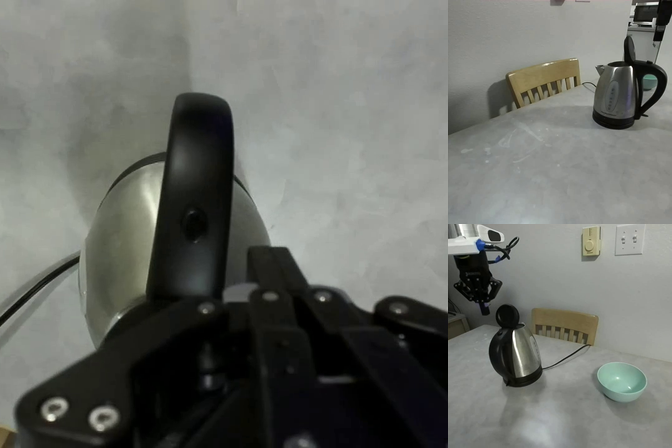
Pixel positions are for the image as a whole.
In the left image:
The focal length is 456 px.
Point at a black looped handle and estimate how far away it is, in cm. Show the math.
Pixel: (199, 143)
Edges: (161, 194), (231, 204)
Apparent span = √((231 - 161)² + (204 - 194)²) = 71 px
Actual span ≈ 3.8 cm
Distance = focal length × actual span / apparent span = 456 × 3.8 / 71 = 24.4 cm
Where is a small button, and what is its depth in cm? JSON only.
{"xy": [193, 224], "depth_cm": 23.7}
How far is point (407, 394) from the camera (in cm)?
8.2
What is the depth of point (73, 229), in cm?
47.6
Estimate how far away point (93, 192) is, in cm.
46.2
